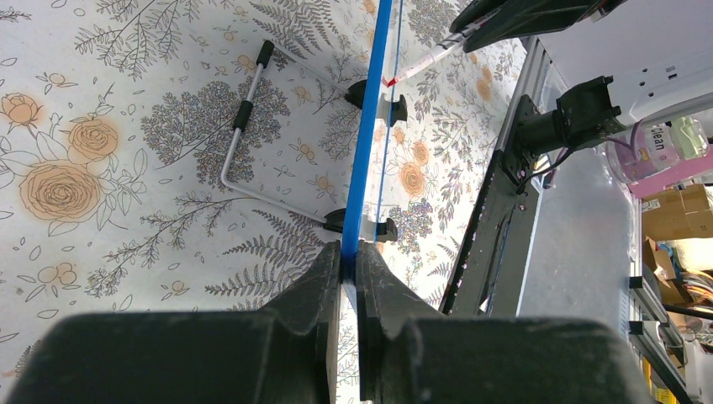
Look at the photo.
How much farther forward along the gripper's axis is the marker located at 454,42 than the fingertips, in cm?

15.8

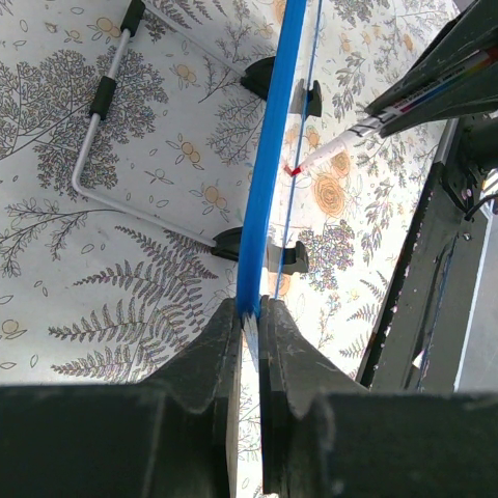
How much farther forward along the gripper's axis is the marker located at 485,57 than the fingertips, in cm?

14.3

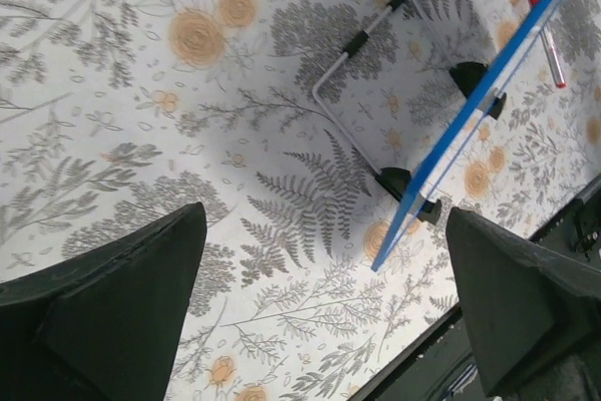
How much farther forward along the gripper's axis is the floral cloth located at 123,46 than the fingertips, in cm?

16.3

